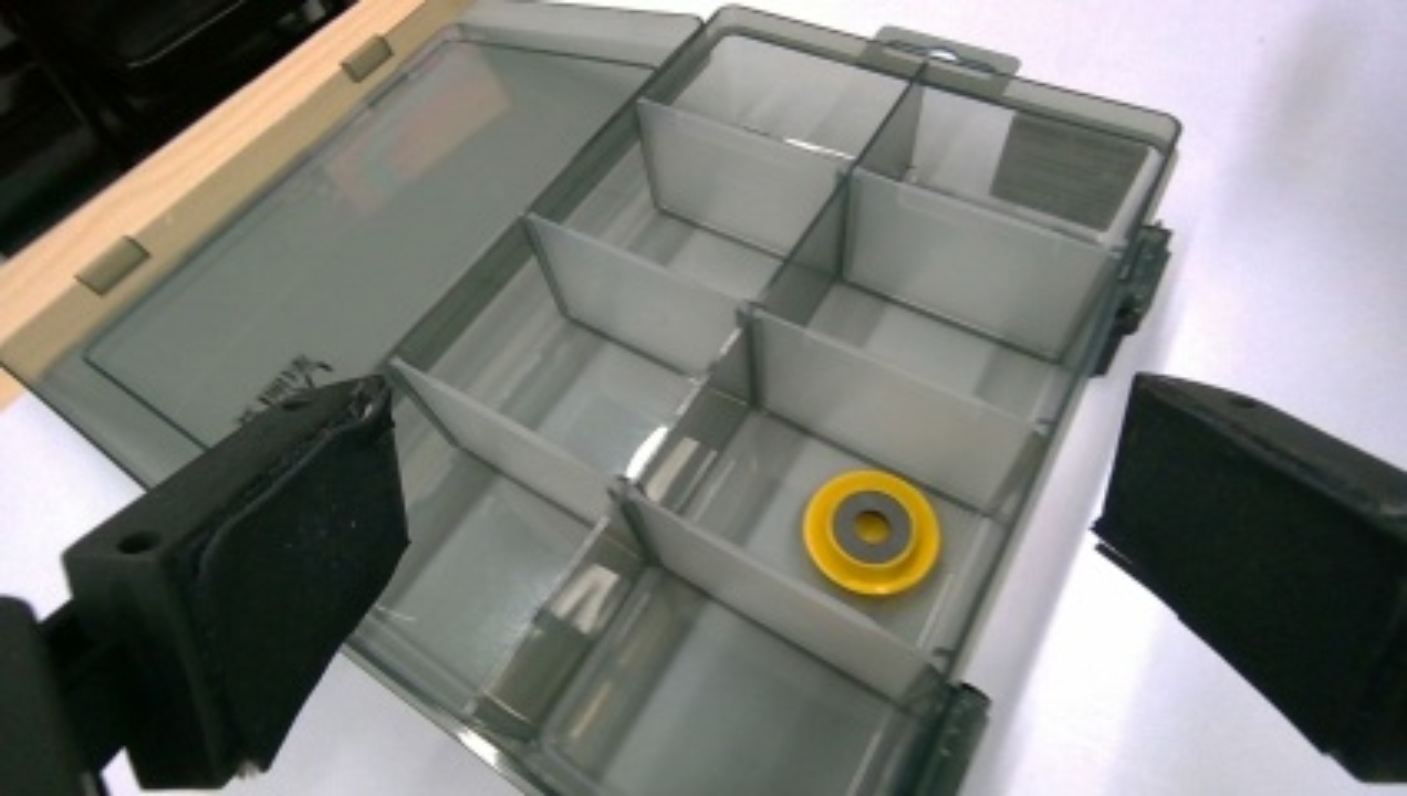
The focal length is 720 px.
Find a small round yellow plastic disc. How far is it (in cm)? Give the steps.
Location: (871, 535)
Edges: (804, 533), (940, 533)
Apparent size = 940 - 804 = 136 px
True size ≈ 3.1 cm
Depth = focal length * true size / apparent size = 720 * 3.1 / 136 = 16.4 cm
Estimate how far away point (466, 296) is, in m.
0.17
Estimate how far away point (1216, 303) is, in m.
0.19
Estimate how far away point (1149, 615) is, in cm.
15.4
